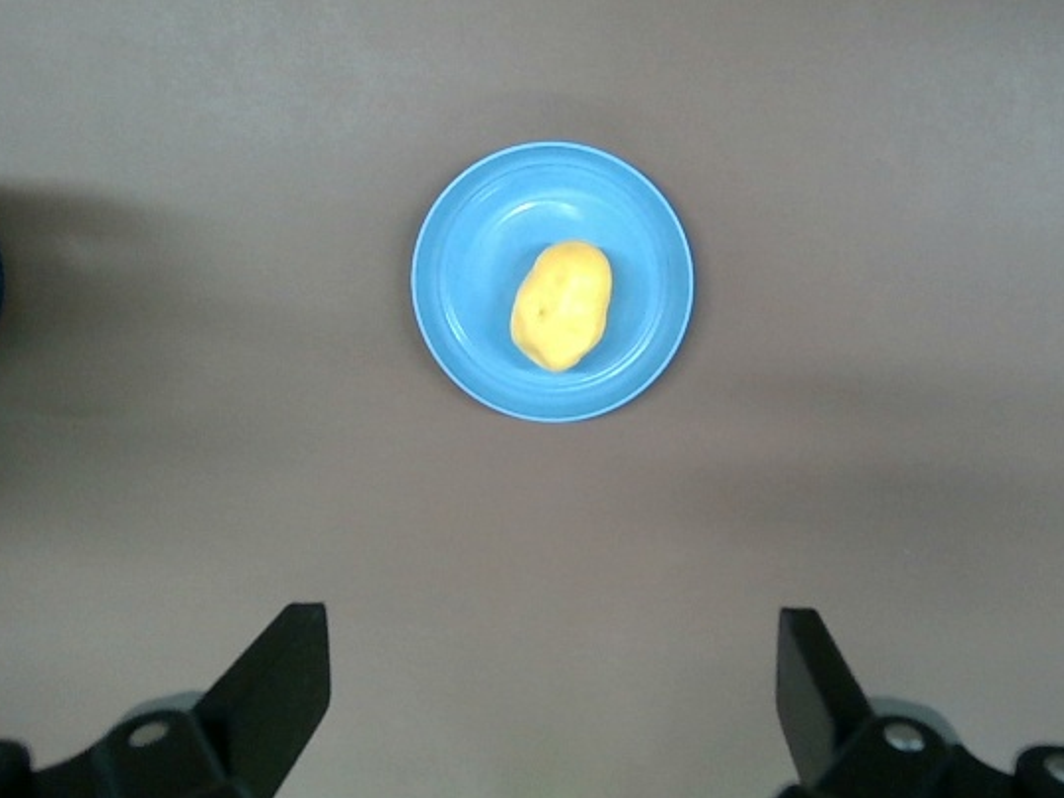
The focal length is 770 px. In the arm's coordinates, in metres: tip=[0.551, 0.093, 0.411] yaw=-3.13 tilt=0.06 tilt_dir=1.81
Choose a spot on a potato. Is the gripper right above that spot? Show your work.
Potato: at (559, 305)
Going straight down, the gripper lands at: (581, 341)
Gap right in the image ≈ -0.015 m
Gap up in the image ≈ 0.024 m
Image right, in the arm's axes = (cos(yaw), sin(yaw)) = (cos(-3.13), sin(-3.13)) = (-1.000, -0.012)
Image up, in the arm's axes = (-sin(yaw), cos(yaw)) = (0.012, -1.000)
Move = gap right × image right + gap up × image up = -0.015 × (-1.000, -0.012) + 0.024 × (0.012, -1.000) = (0.015, -0.024) m
New position = tip + move = (0.551, 0.093) + (0.015, -0.024) = (0.566, 0.069) m
Length of the move = √(0.015² + (-0.024)²) = 0.028 m
Lined up (within 0.02 m)? 0.028 ≥ 0.02, so no
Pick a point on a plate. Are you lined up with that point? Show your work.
Plate: at (460, 277)
Going straight down, the gripper lands at: (581, 341)
Gap right in the image ≈ -0.088 m
Gap up in the image ≈ 0.041 m
Image right, in the arm's axes = (cos(yaw), sin(yaw)) = (cos(-3.13), sin(-3.13)) = (-1.000, -0.012)
Image up, in the arm's axes = (-sin(yaw), cos(yaw)) = (0.012, -1.000)
Move = gap right × image right + gap up × image up = -0.088 × (-1.000, -0.012) + 0.041 × (0.012, -1.000) = (0.088, -0.040) m
New position = tip + move = (0.551, 0.093) + (0.088, -0.040) = (0.639, 0.053) m
Length of the move = √(0.088² + (-0.040)²) = 0.097 m
Lined up (within 0.02 m)? 0.097 ≥ 0.02, so no
